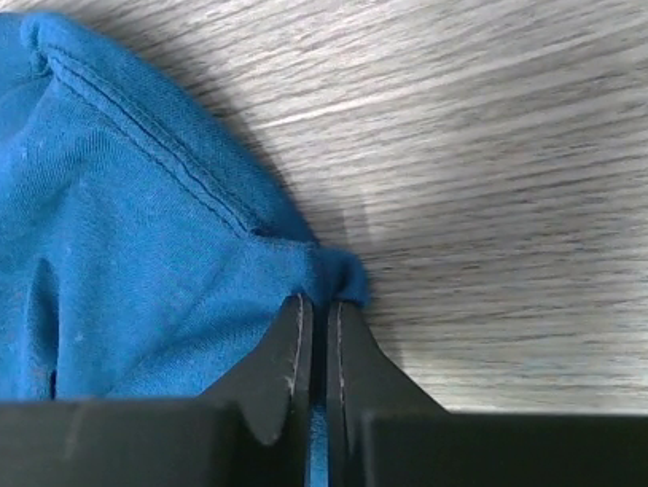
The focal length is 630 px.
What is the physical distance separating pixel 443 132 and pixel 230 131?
0.055m

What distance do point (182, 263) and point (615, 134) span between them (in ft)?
0.345

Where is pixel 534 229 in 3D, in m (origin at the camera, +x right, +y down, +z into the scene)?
(0.042, -0.003, 0.123)

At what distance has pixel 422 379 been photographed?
0.147 m

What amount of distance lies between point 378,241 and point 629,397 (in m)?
0.061

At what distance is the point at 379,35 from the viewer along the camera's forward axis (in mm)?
126

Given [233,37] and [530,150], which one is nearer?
[530,150]

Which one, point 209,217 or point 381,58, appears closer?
point 381,58

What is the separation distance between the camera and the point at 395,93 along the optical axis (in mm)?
128

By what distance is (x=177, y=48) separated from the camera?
0.154 metres

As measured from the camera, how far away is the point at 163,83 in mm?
150

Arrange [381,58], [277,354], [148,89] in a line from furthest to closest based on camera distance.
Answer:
[148,89] → [381,58] → [277,354]

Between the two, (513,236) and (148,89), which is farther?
(148,89)

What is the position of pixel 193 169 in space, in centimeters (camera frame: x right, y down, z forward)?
(-3.1, -1.8, 15.0)

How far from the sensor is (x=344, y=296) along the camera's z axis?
0.142 m

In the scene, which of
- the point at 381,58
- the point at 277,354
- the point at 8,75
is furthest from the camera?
the point at 8,75

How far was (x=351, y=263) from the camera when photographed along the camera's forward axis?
0.469ft

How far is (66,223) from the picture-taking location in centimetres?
17.5

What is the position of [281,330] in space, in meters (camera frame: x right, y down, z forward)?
(-0.008, 0.017, 0.120)

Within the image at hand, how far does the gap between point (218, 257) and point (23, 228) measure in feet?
0.220

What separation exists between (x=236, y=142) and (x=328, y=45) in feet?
0.108

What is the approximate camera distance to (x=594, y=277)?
4.69 inches

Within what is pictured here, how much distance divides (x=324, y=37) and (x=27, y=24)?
82 millimetres
